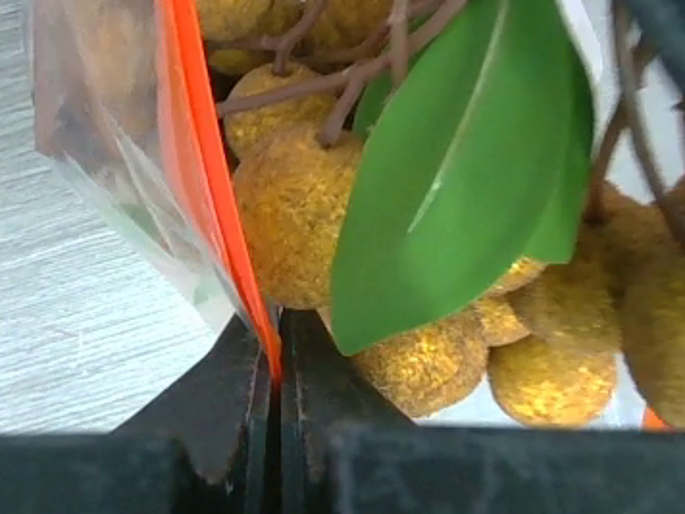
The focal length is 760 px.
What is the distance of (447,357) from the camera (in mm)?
119

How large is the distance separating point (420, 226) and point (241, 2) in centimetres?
6.1

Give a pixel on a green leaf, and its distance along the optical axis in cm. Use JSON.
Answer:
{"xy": [468, 170], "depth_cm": 9.5}

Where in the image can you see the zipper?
(174,47)

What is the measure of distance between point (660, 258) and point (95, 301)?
287 millimetres

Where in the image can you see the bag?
(97, 68)

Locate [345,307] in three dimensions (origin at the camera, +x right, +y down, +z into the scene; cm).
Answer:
(0.0, 0.7, 10.6)

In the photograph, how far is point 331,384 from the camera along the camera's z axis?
9.9cm

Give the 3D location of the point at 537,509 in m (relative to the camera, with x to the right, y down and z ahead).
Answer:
(0.008, 0.011, 0.034)

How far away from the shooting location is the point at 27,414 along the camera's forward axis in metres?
0.347

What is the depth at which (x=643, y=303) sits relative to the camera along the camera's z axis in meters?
0.103

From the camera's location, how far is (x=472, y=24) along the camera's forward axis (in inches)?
3.68

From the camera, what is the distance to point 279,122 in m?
0.131

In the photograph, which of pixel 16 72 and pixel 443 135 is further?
pixel 16 72

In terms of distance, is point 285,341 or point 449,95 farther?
point 285,341

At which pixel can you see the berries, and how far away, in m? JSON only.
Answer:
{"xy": [295, 210], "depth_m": 0.115}

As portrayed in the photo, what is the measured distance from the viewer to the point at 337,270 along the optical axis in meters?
0.107

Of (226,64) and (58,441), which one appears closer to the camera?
(58,441)

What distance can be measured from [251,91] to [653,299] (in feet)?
0.246

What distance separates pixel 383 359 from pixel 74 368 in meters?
0.269

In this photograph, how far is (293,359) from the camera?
0.108m
